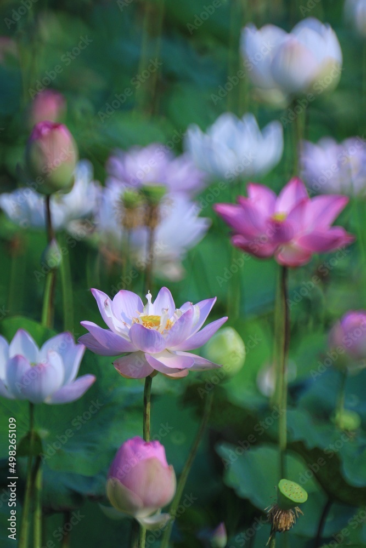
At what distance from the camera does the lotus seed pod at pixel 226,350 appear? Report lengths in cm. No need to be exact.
The depth is 132 centimetres.

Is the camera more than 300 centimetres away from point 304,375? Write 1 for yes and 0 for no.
0

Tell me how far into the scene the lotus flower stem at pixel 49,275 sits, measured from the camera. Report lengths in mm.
Looks like 1440 millimetres.

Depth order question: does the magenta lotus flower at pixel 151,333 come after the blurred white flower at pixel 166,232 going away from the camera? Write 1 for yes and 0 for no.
0

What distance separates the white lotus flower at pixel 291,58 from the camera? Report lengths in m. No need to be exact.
About 1.65 metres.

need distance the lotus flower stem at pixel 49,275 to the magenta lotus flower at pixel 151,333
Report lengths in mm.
Close to 374 millimetres.

